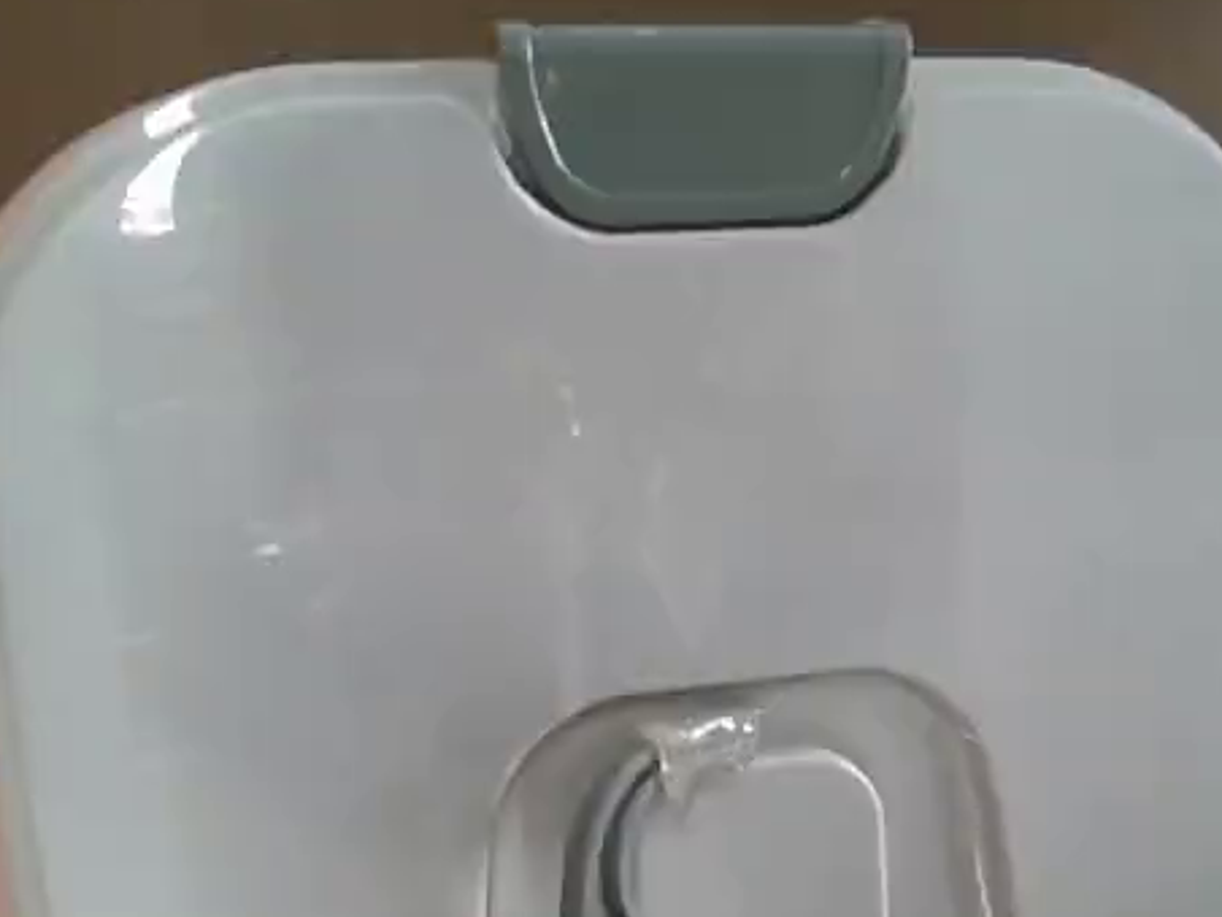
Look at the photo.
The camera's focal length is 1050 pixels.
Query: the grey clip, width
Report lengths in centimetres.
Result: 3.0 cm
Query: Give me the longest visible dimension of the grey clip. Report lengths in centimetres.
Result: 6.4 cm
